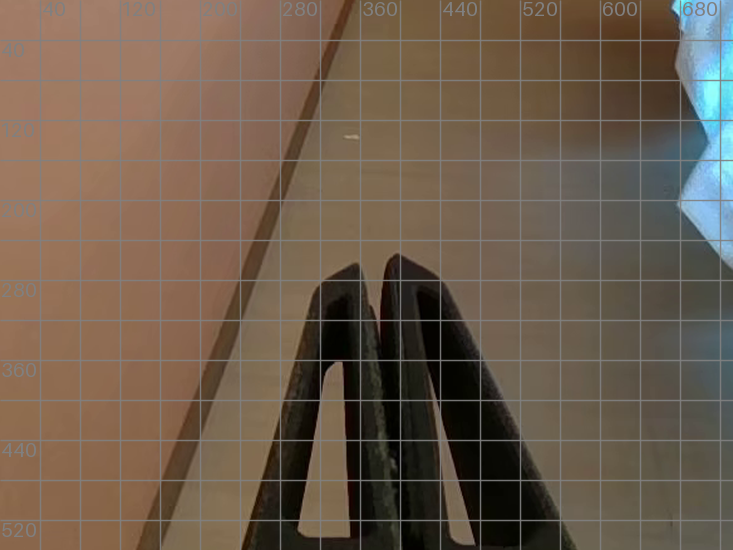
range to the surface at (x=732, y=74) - 0.937 metres
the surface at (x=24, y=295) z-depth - 0.569 metres
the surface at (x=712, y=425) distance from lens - 1.080 metres
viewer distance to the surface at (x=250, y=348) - 1.172 metres
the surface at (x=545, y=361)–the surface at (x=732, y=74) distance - 0.440 metres
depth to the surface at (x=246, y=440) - 1.026 metres
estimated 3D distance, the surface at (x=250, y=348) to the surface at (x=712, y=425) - 0.624 metres
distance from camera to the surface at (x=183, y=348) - 0.974 metres
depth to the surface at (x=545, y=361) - 1.178 metres
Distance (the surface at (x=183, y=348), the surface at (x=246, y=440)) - 0.148 metres
